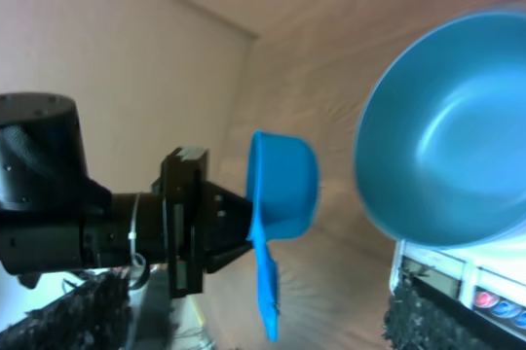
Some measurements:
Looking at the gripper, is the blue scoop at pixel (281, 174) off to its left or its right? Right.
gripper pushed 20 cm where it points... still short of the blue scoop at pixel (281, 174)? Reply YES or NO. NO.
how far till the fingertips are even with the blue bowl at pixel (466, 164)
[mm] 168 mm.
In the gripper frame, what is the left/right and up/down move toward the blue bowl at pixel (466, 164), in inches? 6.5 in right, 1.2 in down.
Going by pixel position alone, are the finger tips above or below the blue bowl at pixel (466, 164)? Below.
